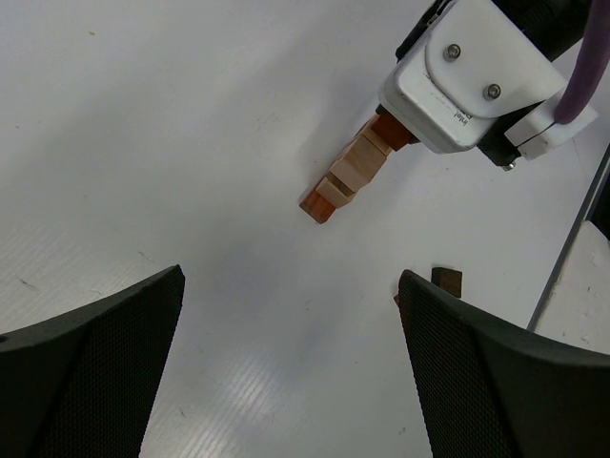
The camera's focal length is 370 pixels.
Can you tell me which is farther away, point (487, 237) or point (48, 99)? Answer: Point (487, 237).
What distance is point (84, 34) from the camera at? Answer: About 13.1 inches.
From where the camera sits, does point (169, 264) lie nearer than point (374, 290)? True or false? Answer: True.
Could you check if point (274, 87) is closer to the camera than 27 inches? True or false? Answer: True.
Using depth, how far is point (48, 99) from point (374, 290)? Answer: About 13.6 inches.
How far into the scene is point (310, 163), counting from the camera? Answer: About 15.2 inches.
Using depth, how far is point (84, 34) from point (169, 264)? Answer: About 8.8 inches.
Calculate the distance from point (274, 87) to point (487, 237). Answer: About 11.9 inches.
